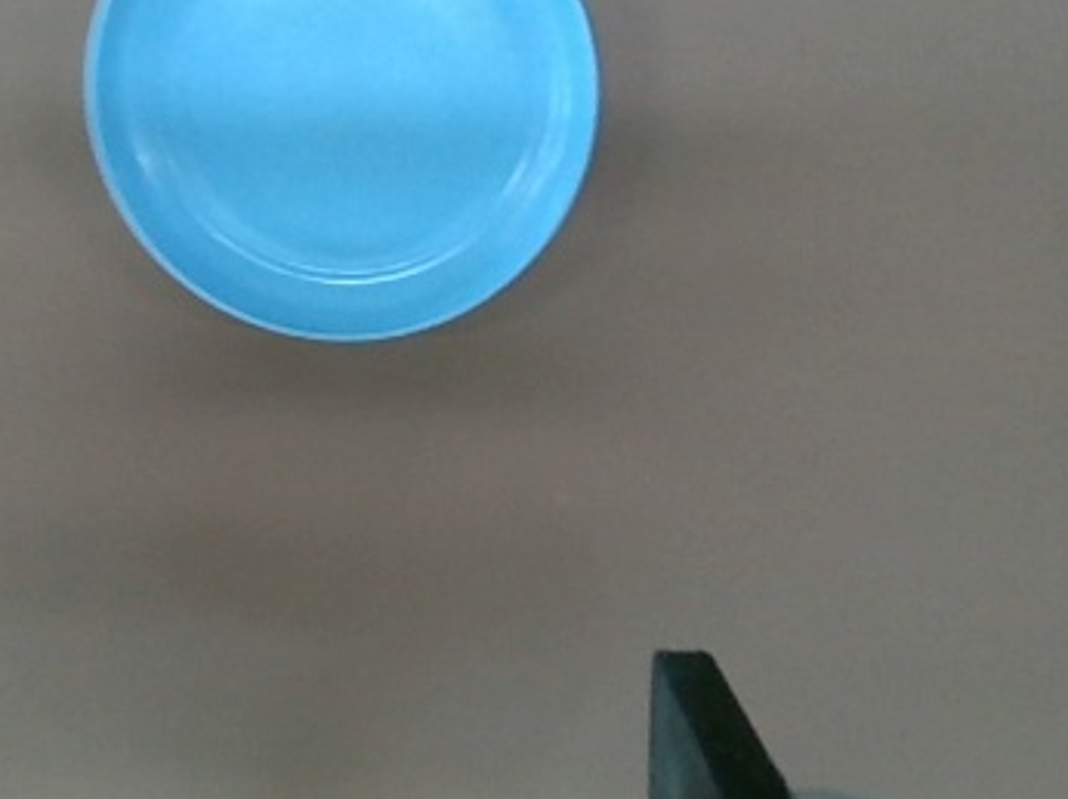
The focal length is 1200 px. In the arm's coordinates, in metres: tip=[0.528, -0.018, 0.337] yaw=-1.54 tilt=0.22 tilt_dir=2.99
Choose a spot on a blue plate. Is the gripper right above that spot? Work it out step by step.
Blue plate: pixel (344, 91)
Where the gripper would land: (383, 129)
Error right in the picture ≈ -0.015 m
Error up in the picture ≈ 0.016 m
Picture right, in the arm's axes = (cos(yaw), sin(yaw)) = (cos(-1.54), sin(-1.54)) = (0.031, -1.000)
Picture up, in the arm's axes = (-sin(yaw), cos(yaw)) = (1.000, 0.031)
Move = error right * picture right + error up * picture up = -0.015 * (0.031, -1.000) + 0.016 * (1.000, 0.031) = (0.016, 0.015) m
Goal = tip + move = (0.528, -0.018) + (0.016, 0.015) = (0.544, -0.003) m
Length of the move = sqrt(0.016^2 + 0.015^2) = 0.022 m
Lined up (within 0.02 m)? 0.022 >= 0.02, so no
